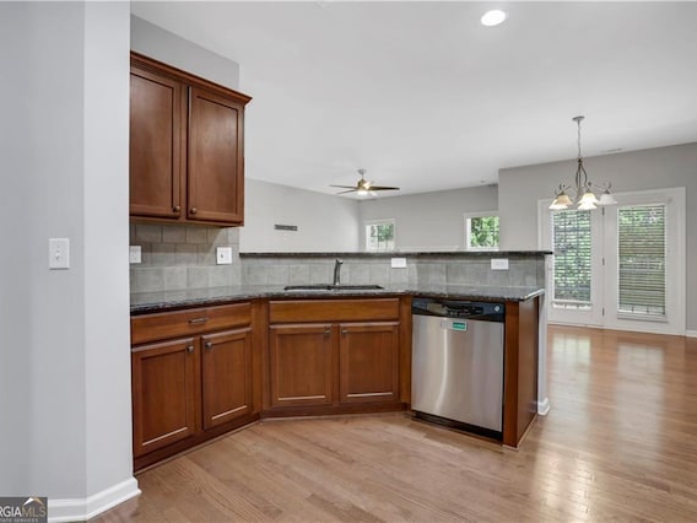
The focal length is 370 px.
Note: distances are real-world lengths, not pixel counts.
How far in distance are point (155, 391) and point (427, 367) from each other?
1670 mm

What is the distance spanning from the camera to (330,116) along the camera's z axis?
430 centimetres

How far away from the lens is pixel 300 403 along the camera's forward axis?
2647mm

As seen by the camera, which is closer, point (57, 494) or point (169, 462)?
point (57, 494)

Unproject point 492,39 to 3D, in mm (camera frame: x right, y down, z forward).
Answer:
(1048, -1605, 2669)

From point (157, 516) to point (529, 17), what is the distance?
349 centimetres

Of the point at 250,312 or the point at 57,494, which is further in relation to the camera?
the point at 250,312

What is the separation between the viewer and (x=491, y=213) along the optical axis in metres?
8.07

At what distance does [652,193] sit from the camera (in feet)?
17.4

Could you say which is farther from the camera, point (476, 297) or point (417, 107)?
point (417, 107)

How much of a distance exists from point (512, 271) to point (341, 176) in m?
5.26

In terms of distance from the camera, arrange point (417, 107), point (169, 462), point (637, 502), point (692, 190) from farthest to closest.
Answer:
point (692, 190) → point (417, 107) → point (169, 462) → point (637, 502)

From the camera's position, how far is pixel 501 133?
15.6 ft

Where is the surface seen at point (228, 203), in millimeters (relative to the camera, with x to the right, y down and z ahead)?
(-846, -414, 2688)

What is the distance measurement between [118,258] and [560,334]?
5.61 meters

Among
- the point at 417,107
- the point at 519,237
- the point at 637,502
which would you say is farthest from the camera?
the point at 519,237

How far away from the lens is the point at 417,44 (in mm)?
2754

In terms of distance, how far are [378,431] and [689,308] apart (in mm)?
5329

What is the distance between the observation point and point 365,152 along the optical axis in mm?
5849

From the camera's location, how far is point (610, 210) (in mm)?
5614

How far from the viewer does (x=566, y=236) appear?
5961mm

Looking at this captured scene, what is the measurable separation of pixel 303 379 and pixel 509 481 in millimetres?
1403

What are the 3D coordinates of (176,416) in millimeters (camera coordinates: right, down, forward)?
(-966, 873, 2139)
